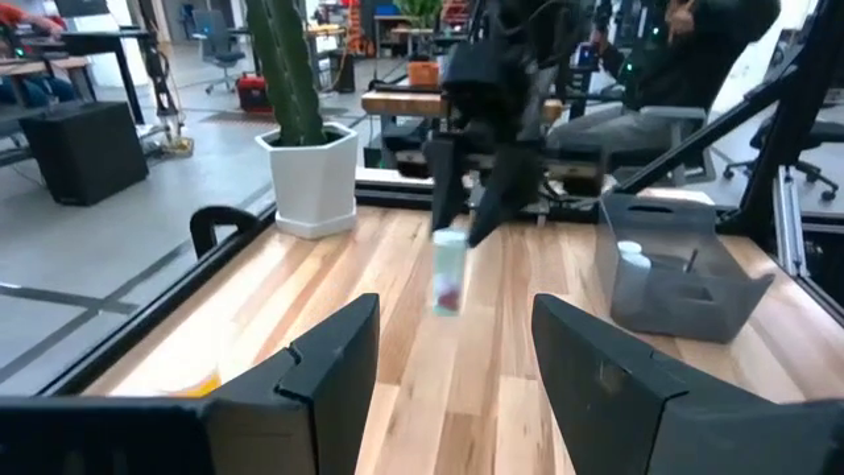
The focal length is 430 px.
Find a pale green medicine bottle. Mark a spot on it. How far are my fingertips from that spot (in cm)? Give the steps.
Where the fingertips would meet: at (464, 315), depth ~ 11.0 cm
Pale green medicine bottle: at (450, 238), depth ~ 31.6 cm
Ahead = object depth - fingertip depth = 31.6 - 11.0 = 20.6 cm
Right of the fingertips ~ 0.9 cm
Down from the fingertips ~ -2.1 cm
Straight-line distance = sqrt(ahead**2 + right**2 + down**2) = sqrt(20.6**2 + 0.9**2 + (-2.1)**2) = 20.7 cm
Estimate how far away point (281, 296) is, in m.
0.512
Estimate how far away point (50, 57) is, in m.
3.034
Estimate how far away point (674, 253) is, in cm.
59.1
